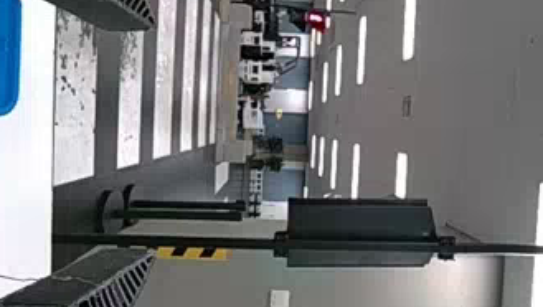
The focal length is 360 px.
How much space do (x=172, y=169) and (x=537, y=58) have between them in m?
3.33

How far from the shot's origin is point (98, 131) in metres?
2.23

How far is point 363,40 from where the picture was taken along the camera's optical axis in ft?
20.94

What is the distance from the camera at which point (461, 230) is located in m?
2.94

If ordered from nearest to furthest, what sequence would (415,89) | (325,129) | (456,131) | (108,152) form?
(108,152)
(456,131)
(415,89)
(325,129)

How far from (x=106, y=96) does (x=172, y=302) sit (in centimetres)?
139.9

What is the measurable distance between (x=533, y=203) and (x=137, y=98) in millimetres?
2835

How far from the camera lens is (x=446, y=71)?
129.20 inches

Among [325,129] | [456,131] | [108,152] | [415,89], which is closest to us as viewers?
[108,152]

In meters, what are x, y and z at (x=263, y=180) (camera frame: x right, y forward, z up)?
(-0.302, 13.821, -1.036)

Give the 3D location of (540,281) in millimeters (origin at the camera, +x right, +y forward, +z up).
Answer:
(1578, 2030, -753)

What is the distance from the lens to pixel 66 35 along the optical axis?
183.2cm

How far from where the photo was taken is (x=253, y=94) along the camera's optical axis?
9.50 m

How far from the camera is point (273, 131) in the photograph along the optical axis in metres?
13.37

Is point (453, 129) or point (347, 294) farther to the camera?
point (453, 129)

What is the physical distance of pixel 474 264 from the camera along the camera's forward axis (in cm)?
238.7

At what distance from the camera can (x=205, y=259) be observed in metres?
2.39

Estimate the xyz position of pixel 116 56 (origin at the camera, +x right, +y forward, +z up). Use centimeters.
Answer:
(-102.7, 238.9, 64.3)

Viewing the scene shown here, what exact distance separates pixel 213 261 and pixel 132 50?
1.63 meters

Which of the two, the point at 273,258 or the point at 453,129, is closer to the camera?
the point at 273,258

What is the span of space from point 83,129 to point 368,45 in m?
5.19

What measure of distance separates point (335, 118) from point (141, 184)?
6344 mm

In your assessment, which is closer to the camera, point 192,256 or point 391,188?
point 192,256
